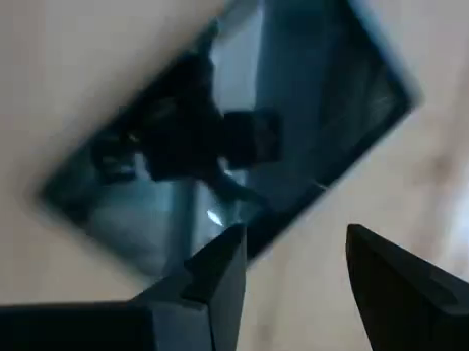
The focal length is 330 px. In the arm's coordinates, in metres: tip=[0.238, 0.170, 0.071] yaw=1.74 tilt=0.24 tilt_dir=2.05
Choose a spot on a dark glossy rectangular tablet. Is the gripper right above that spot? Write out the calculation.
Dark glossy rectangular tablet: pixel (243, 132)
Going straight down, the gripper lands at: (258, 174)
Error right in the picture ≈ -0.008 m
Error up in the picture ≈ 0.025 m
Picture right, in the arm's axes = (cos(yaw), sin(yaw)) = (cos(1.74), sin(1.74)) = (-0.168, 0.986)
Picture up, in the arm's axes = (-sin(yaw), cos(yaw)) = (-0.986, -0.168)
Move = error right · picture right + error up · picture up = -0.008 · (-0.168, 0.986) + 0.025 · (-0.986, -0.168) = (-0.023, -0.012) m
New position = tip + move = (0.238, 0.170) + (-0.023, -0.012) = (0.215, 0.158) m
Length of the move = √((-0.023)² + (-0.012)²) = 0.026 m
Lined up (within 0.02 m)? 0.026 ≥ 0.02, so no
